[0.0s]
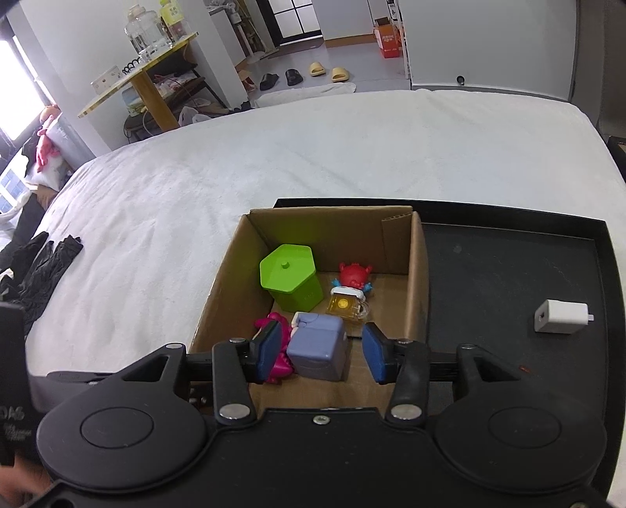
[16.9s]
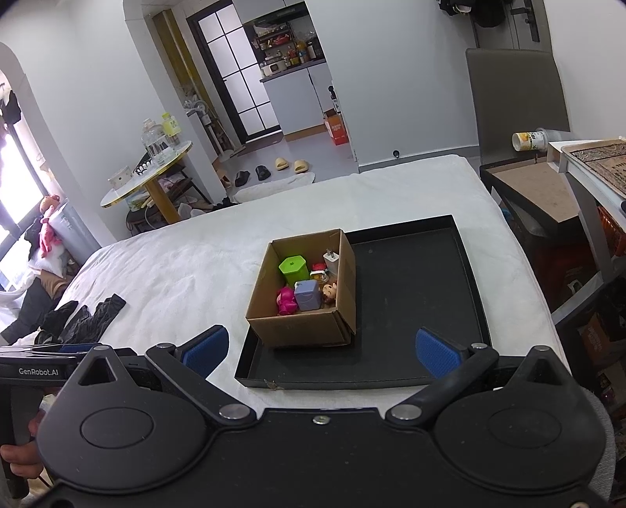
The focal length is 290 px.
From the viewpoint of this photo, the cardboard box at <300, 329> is 43.0 cm away.
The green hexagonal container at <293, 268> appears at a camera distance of 55.8 cm.
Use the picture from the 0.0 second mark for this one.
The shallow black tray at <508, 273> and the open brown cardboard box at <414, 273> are 14.9 cm apart.
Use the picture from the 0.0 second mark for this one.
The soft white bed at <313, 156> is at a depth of 44.9 cm.
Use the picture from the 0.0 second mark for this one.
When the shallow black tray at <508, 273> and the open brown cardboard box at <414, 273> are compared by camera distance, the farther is the shallow black tray.
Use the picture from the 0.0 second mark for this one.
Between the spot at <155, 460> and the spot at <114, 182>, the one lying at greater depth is the spot at <114, 182>.
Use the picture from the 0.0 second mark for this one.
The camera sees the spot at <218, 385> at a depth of 6.7 cm.
